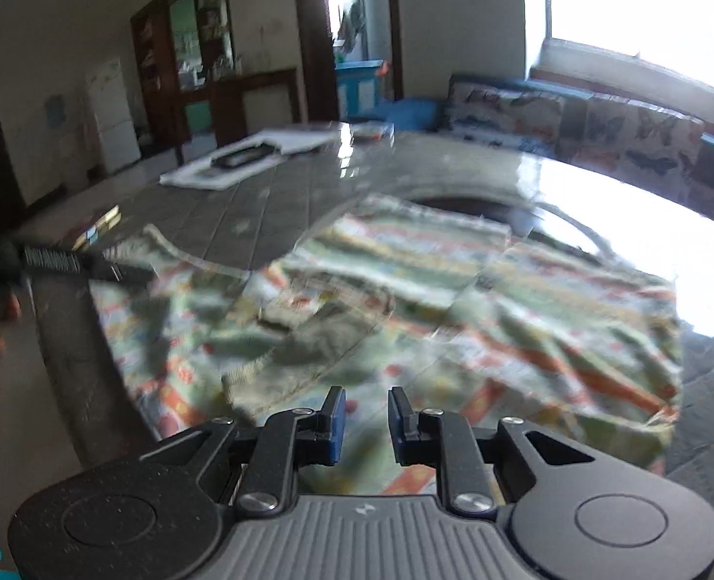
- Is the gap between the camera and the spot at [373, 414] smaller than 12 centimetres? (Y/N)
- N
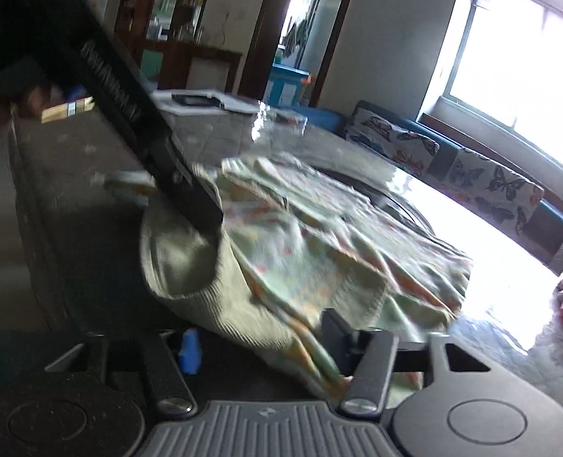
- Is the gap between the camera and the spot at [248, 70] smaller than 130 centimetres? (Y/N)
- N
